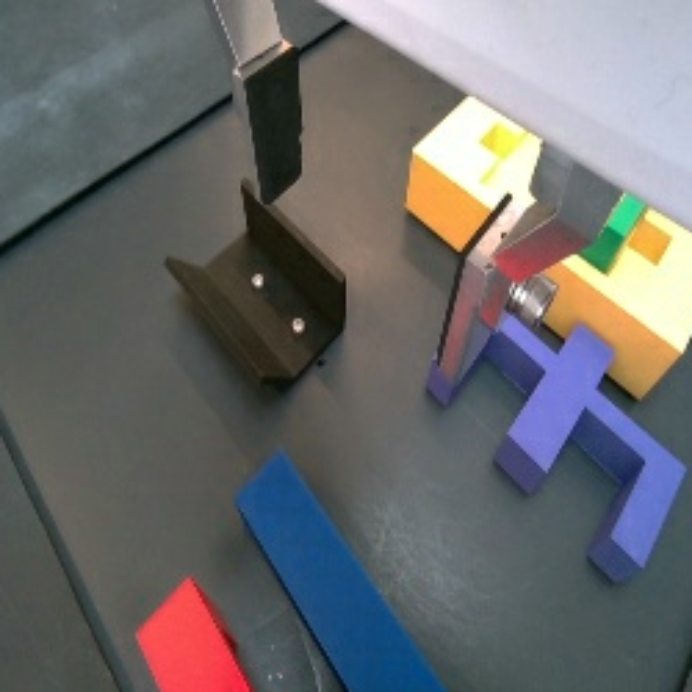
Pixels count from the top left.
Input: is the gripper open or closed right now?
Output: it's open
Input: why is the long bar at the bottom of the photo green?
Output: it's actually blue
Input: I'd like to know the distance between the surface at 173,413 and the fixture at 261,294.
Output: 10 cm
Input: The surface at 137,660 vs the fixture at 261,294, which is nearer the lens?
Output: the surface at 137,660
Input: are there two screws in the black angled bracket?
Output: yes, there are two silvery screws in it.
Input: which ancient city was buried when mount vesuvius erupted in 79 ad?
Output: pompeii
